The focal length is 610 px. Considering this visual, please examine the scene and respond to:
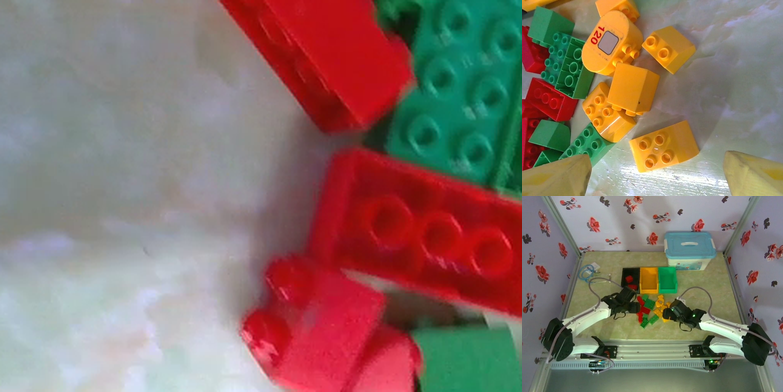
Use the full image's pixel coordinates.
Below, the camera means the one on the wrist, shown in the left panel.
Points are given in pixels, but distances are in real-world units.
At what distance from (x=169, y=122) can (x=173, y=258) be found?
0.127 ft

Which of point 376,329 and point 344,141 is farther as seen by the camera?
point 344,141

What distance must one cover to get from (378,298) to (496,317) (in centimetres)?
6.6

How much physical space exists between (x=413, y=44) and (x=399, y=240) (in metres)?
0.05

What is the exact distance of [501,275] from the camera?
0.17 meters

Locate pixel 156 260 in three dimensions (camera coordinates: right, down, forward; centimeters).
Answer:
(-3.0, 1.8, 17.3)

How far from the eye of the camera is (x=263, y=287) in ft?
0.59

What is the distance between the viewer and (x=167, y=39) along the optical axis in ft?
0.56

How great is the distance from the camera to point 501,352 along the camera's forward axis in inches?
6.72

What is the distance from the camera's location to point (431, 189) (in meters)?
0.17

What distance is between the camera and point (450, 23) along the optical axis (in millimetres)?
167

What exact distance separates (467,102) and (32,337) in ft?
0.45

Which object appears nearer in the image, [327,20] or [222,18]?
[327,20]

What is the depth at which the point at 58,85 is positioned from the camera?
0.544 ft

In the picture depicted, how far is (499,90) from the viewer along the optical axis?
0.554ft

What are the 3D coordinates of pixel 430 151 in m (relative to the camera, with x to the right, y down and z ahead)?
(0.046, -0.012, 0.165)

